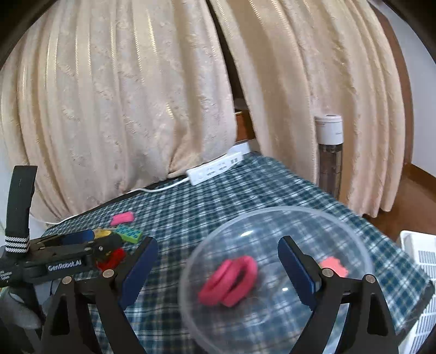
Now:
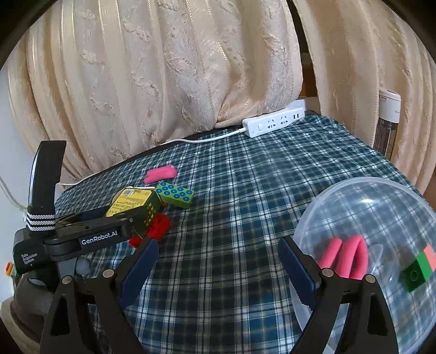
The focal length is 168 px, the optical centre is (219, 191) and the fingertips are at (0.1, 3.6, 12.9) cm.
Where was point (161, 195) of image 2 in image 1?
[119, 234]
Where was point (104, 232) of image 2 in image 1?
[69, 260]
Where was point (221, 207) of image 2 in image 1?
[158, 241]
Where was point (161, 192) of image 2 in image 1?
[118, 232]
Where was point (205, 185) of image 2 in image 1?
[152, 227]
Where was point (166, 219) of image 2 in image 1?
[122, 252]
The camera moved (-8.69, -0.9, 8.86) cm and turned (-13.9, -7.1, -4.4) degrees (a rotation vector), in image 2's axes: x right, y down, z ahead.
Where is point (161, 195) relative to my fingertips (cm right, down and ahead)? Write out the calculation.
Same point in image 1: (119, 234)
Lens distortion: too large to triangulate
Estimated depth ≈ 24.9 cm
Right of the camera ≈ -8.9 cm
Down from the camera ≈ 0.7 cm
Offset = (right, down, depth) - fingertips = (-8.9, 0.7, 24.9) - (0.1, 3.6, 12.9) = (-9.0, -2.9, 12.0) cm
Would the fingertips close on that exact spot? no
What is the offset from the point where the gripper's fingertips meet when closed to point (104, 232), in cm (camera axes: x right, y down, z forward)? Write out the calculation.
Same point in image 1: (69, 260)
Lens distortion: too large to triangulate
Estimated depth ≈ 11.5 cm
Right of the camera ≈ -9.7 cm
Down from the camera ≈ 3.5 cm
Offset = (right, down, depth) - fingertips = (-9.7, 3.5, 11.5) - (0.1, 3.6, 12.9) = (-9.8, -0.1, -1.4) cm
Would the fingertips close on that exact spot? no
